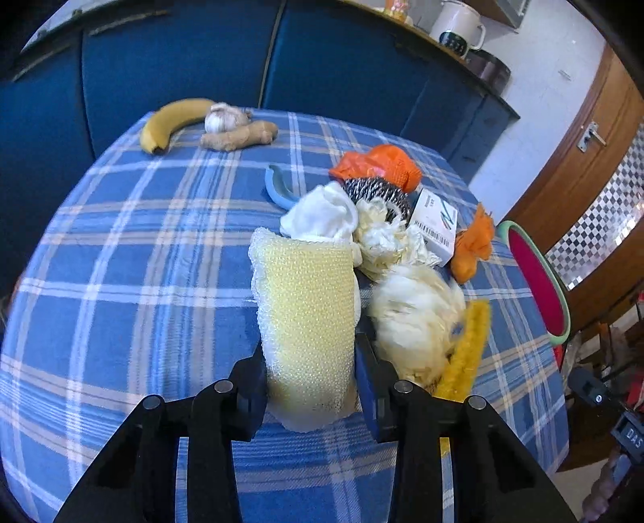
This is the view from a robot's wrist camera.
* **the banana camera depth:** 23.2 centimeters
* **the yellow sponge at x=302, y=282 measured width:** 3.6 centimeters
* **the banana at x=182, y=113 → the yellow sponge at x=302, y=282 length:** 30.1 centimeters
